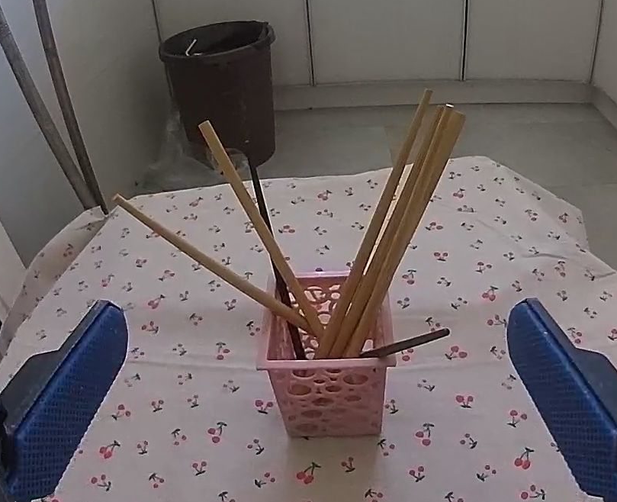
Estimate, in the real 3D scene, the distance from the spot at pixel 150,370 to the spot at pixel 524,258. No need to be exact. about 35 cm
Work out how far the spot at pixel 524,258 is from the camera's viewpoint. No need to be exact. about 42 cm
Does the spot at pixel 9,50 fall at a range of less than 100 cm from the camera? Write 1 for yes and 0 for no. 1
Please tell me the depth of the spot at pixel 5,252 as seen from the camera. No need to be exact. about 44 cm
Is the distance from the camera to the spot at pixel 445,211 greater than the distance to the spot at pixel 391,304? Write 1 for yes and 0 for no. 1
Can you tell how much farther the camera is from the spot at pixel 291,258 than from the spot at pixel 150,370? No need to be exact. about 8 cm
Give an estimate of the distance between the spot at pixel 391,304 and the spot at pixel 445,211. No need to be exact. about 14 cm
